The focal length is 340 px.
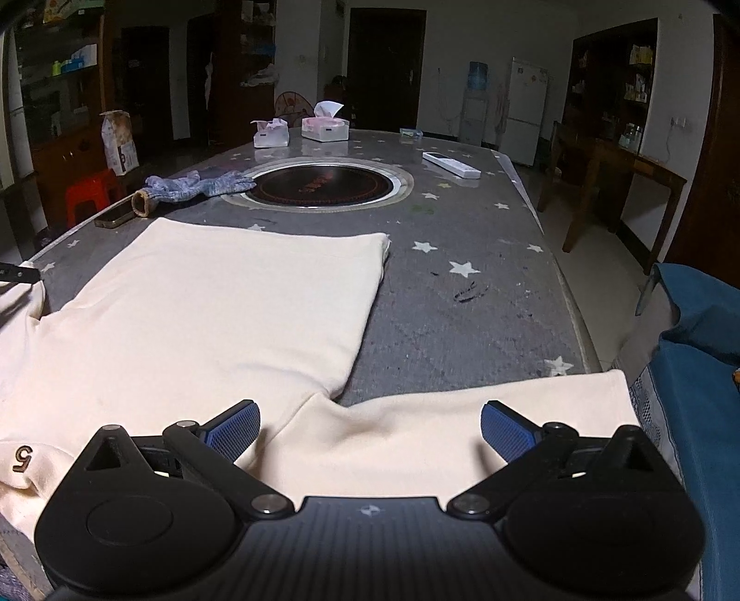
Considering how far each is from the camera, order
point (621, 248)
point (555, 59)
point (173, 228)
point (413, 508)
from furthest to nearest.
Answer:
point (555, 59) → point (621, 248) → point (173, 228) → point (413, 508)

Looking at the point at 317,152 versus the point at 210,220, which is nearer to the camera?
the point at 210,220

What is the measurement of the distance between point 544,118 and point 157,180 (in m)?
4.757

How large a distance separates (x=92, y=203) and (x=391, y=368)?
6.849ft

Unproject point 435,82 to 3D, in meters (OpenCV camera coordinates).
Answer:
(0.897, -3.250, 3.819)

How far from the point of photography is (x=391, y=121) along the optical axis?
4264 millimetres

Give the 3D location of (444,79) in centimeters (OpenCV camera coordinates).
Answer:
(101.2, -328.2, 375.2)

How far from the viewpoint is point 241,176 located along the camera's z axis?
1.783 ft

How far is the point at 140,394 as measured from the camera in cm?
17.0

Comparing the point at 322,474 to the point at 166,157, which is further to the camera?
the point at 166,157

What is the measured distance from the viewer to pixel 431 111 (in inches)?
160.43

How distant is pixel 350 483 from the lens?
0.149 meters

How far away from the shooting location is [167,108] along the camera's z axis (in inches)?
142.69

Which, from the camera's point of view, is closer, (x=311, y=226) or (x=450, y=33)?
(x=311, y=226)

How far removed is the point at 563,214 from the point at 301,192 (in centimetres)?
280.0

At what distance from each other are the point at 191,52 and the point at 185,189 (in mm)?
4868

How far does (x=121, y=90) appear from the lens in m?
2.777

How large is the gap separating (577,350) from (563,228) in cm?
252.3

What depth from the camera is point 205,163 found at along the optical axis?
639 mm

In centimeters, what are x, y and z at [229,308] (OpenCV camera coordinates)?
(-10.5, -0.9, 24.2)

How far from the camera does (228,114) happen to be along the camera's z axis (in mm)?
3112

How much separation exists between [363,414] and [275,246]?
8.06 inches

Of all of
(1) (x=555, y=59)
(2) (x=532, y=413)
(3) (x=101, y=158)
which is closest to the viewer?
(2) (x=532, y=413)
